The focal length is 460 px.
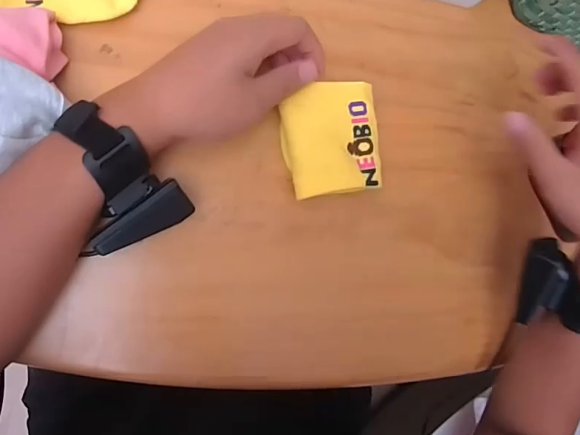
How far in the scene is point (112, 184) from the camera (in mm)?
254

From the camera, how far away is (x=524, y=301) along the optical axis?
0.334m

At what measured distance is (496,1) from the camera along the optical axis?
436 mm

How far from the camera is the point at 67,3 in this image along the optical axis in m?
0.295

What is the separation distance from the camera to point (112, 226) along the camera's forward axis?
273 mm

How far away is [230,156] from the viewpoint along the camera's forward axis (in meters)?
0.336

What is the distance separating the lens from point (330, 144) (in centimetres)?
33.4

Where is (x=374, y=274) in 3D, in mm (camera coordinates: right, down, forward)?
(67, 46, 358)

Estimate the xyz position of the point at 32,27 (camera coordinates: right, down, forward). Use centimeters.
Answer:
(-17.7, -12.6, 25.7)

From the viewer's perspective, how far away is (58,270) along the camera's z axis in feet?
0.853

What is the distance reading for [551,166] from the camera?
27.4 cm

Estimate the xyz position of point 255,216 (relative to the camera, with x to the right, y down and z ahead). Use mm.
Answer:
(-25, 0, 334)
